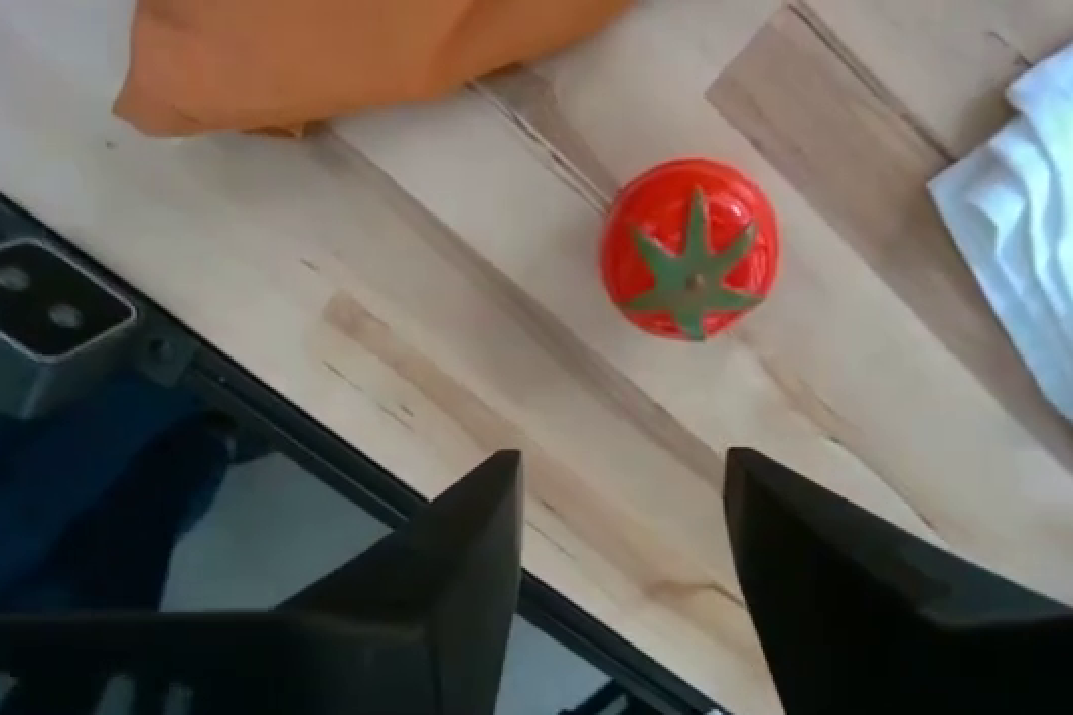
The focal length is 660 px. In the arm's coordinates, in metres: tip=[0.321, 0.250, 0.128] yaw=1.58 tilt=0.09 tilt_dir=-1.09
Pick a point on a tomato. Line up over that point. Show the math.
Tomato: at (689, 234)
Where the gripper would land: (631, 308)
Error right in the image: about 0.014 m
Error up in the image: about 0.023 m
Image right, in the arm's axes = (cos(yaw), sin(yaw)) = (cos(1.58), sin(1.58)) = (-0.009, 1.000)
Image up, in the arm's axes = (-sin(yaw), cos(yaw)) = (-1.000, -0.009)
Move = error right * image right + error up * image up = 0.014 * (-0.009, 1.000) + 0.023 * (-1.000, -0.009) = (-0.023, 0.014) m
New position = tip + move = (0.321, 0.250) + (-0.023, 0.014) = (0.298, 0.264) m
Distance to move = sqrt((-0.023)^2 + 0.014^2) = 0.027 m
Already lined up (within 0.02 m)? 0.027 >= 0.02, so no
